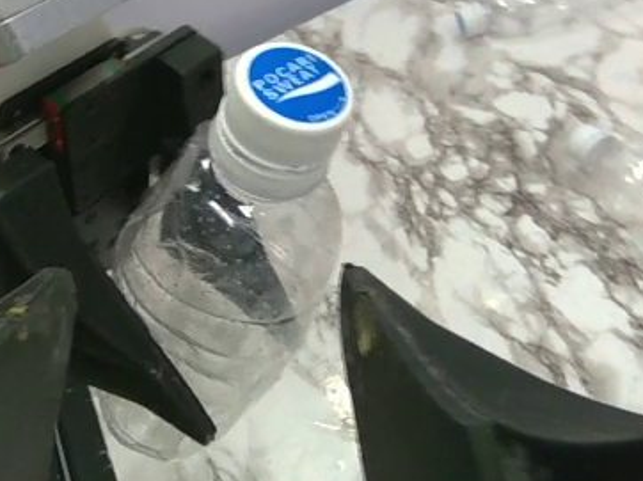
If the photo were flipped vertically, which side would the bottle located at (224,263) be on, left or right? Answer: left
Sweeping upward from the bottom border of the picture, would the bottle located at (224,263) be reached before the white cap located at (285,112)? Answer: yes
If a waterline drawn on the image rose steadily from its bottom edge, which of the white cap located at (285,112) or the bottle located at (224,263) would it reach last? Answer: the white cap
